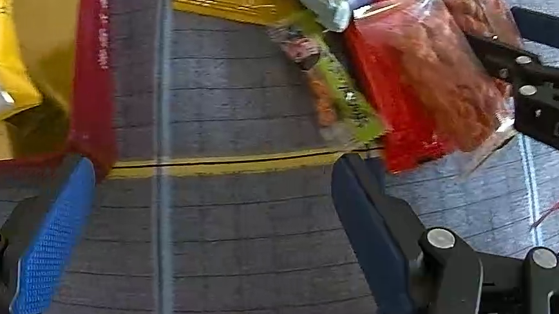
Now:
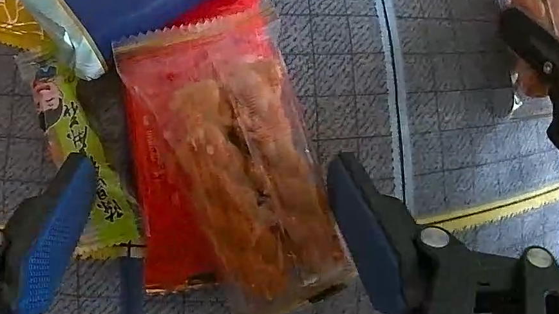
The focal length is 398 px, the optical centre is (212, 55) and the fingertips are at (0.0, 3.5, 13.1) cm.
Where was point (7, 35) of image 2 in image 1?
[243, 15]
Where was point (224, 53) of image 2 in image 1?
[416, 11]
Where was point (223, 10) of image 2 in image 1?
out of view
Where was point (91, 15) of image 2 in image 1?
out of view
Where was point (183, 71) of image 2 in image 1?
[397, 23]
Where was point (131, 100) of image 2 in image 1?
[361, 47]
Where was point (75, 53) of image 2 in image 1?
[336, 11]
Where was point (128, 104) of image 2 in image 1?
[358, 51]
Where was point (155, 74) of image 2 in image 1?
[379, 26]
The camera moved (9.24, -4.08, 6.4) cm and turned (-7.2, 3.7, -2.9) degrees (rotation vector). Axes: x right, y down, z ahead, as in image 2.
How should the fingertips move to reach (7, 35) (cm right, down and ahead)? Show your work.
Match in image 1: (243, 15)
Lens distortion: too large to triangulate
Estimated depth ~ 15.1 cm
Right of the camera ~ -8.6 cm
Down from the camera ~ -0.8 cm
From the fingertips = (right, down, depth) - fingertips = (-8.6, -0.8, 15.1) - (0.0, 3.5, 13.1) = (-8.6, -4.3, 2.0) cm
Would closing now pinch that exact spot? no
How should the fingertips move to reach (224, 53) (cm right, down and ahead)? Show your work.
Match in image 1: (416, 11)
Lens distortion: too large to triangulate
Estimated depth ~ 12.6 cm
Right of the camera = (x - centre x) * depth / focal length = (224 - 212) * 12.6 / 398 = 0.4 cm
Down from the camera = (y - centre y) * depth / focal length = (53 - 55) * 12.6 / 398 = -0.1 cm
From the fingertips = (right, down, depth) - fingertips = (0.4, -0.1, 12.6) - (0.0, 3.5, 13.1) = (0.4, -3.6, -0.5) cm
Would closing now pinch that exact spot? no
